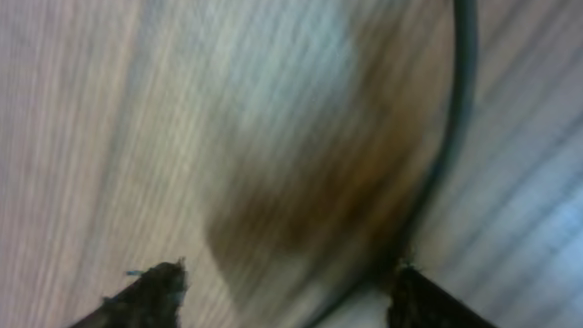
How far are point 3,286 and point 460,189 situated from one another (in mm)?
216

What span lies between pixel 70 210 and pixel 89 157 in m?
0.029

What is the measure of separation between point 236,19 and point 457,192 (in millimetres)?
77

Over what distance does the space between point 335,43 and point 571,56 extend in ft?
0.174

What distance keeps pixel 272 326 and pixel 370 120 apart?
0.083m

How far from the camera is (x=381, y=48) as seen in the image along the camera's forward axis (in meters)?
0.082

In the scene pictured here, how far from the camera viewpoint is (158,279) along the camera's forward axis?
78 mm

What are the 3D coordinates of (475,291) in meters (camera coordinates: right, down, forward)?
(0.053, 0.037, 0.093)

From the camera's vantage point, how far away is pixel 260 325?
12.1cm

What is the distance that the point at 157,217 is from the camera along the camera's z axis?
121 millimetres

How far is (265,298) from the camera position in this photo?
11.7cm

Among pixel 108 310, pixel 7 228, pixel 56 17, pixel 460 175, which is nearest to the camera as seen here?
pixel 108 310

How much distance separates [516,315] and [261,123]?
92 millimetres

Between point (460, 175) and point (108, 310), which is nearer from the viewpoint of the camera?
point (108, 310)

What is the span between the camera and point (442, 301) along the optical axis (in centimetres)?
7.0

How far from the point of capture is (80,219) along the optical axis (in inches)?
5.26

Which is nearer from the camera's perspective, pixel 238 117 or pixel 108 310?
pixel 108 310

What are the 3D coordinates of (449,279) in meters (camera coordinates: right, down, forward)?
(0.046, 0.034, 0.094)

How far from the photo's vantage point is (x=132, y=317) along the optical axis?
0.214ft

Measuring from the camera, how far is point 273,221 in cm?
10.6

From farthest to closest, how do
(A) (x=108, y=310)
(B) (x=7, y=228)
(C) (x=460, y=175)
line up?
(B) (x=7, y=228) → (C) (x=460, y=175) → (A) (x=108, y=310)

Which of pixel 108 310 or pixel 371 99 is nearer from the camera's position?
pixel 108 310

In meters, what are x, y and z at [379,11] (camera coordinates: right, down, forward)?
(0.022, -0.038, 0.080)
